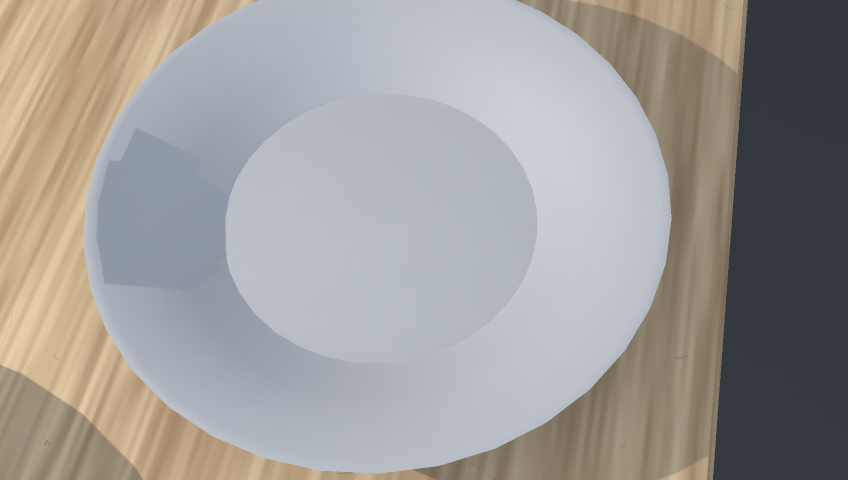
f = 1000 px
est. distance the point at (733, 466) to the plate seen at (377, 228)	84.1cm.
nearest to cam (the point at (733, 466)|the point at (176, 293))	The point at (176, 293).
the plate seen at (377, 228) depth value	31.2cm.
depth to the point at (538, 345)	28.2cm.
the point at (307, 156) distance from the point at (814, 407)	90.0cm.
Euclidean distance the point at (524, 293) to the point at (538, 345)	2.1cm.
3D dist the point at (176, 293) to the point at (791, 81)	116.4cm.
